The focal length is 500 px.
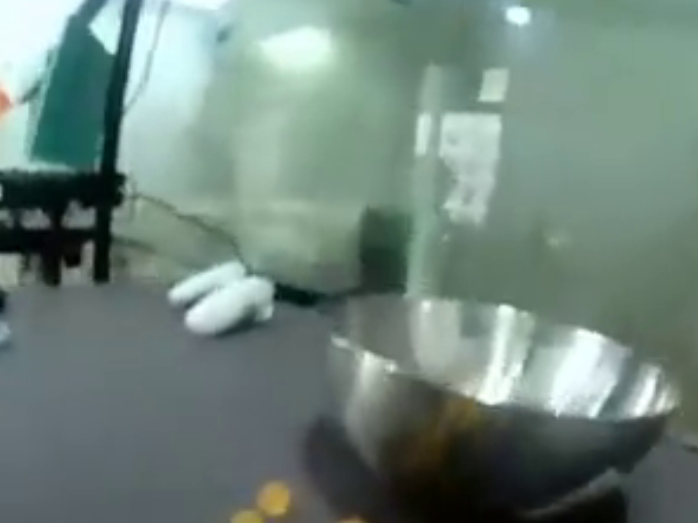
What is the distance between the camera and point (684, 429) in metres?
0.39

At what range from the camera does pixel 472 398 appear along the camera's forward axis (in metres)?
0.16

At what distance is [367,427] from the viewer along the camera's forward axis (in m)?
0.20

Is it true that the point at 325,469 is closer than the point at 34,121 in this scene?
Yes

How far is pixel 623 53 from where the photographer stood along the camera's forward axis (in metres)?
0.48

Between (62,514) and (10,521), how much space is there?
26 mm

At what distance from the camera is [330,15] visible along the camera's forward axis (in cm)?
81.4

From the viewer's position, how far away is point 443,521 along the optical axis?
0.22m

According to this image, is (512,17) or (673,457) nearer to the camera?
(673,457)

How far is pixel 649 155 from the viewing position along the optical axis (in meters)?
0.46

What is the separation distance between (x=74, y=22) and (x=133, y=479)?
73.0cm

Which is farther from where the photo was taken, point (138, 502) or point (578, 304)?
point (578, 304)

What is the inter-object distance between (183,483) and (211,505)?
0.078 ft

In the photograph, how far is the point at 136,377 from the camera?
352mm

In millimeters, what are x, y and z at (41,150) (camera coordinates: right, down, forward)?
(-466, -194, 655)

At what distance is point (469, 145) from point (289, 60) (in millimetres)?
433

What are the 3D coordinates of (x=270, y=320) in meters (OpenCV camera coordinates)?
(-0.093, 0.070, 0.585)

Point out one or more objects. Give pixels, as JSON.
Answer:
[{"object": "stainless steel bowl", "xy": [502, 396]}]
